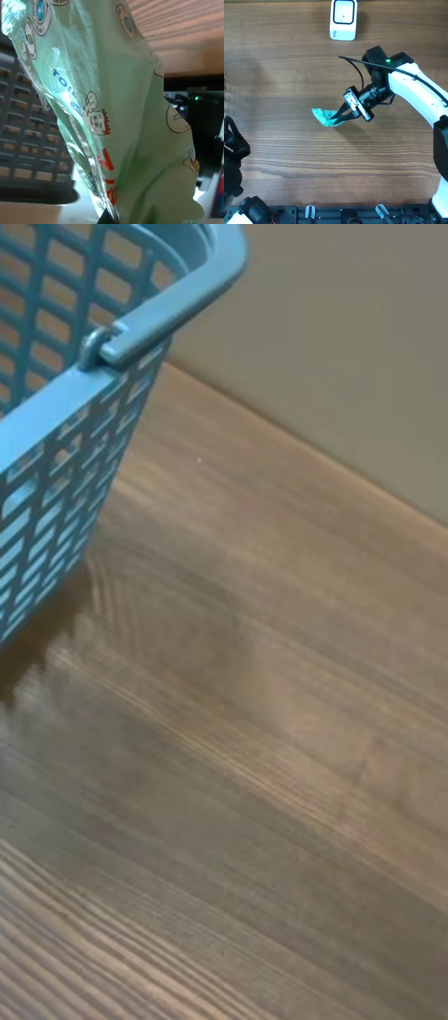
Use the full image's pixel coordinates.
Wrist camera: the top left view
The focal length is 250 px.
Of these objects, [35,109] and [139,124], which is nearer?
[139,124]

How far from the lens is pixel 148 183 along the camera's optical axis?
72mm

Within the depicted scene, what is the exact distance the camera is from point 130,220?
0.07 metres

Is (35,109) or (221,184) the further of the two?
(221,184)

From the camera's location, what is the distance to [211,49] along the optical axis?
0.27m

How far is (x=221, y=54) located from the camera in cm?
28.0

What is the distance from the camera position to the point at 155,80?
8.1cm

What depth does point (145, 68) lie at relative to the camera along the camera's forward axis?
76 mm

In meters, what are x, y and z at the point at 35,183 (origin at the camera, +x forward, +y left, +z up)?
(0.436, 0.130, -0.123)

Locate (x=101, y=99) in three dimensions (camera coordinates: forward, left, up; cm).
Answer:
(7.0, 0.3, 0.3)

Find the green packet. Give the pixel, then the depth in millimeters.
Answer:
(118, 121), 71 millimeters

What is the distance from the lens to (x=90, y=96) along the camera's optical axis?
0.235 ft

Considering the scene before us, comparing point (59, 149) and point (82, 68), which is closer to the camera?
point (82, 68)

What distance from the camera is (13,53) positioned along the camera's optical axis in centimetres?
43.1

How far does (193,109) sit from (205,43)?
13.3 centimetres

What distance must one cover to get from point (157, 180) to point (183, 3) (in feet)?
0.59

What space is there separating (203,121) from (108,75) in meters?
0.32

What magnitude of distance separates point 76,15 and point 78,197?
0.45m
